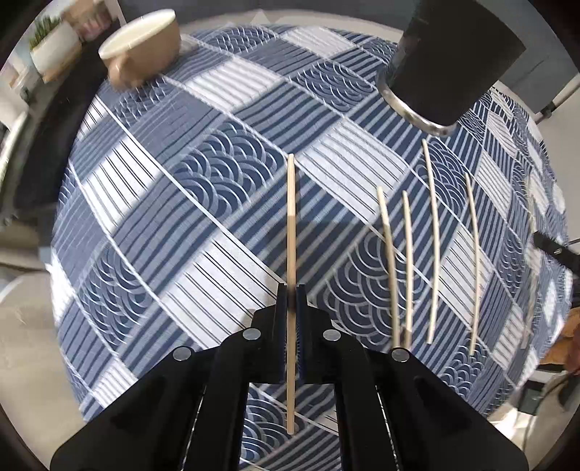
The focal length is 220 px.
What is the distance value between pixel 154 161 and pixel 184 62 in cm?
14.9

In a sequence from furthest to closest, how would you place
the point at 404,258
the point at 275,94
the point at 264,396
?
the point at 275,94
the point at 404,258
the point at 264,396

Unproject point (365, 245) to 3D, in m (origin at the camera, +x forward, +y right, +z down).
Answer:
(0.160, 0.057, 0.007)

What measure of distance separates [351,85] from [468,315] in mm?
267

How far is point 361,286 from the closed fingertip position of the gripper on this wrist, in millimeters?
58

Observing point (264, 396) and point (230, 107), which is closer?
point (264, 396)

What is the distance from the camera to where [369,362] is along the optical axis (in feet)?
0.21

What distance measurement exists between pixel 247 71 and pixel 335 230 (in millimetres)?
189

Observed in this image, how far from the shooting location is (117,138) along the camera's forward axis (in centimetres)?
16.2

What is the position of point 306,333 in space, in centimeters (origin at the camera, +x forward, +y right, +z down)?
(8.0, 0.7, 3.7)

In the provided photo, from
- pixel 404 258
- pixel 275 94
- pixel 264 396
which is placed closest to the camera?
pixel 264 396

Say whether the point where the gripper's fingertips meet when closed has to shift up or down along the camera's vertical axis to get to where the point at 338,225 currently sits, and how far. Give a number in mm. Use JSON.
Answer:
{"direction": "up", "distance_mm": 43}

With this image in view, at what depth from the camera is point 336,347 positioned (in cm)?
7.1

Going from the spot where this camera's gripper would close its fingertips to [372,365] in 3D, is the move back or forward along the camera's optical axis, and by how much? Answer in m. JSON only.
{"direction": "back", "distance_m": 0.064}

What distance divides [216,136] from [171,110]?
6.7 centimetres

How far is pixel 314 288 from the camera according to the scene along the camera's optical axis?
0.15m

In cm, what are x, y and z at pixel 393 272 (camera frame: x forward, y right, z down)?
(15.6, 8.0, 2.7)

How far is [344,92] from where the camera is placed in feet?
0.63

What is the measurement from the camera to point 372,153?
0.18m

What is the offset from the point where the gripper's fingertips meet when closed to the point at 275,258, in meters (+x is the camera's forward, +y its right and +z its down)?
(0.023, -0.009, -0.019)

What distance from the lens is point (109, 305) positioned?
134 mm

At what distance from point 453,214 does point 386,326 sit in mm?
128

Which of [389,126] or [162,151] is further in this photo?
[389,126]

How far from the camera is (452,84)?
12.6 cm

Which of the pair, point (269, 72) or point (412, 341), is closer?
point (412, 341)

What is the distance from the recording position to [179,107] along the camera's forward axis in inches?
6.78

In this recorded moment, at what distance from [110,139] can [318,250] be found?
237mm
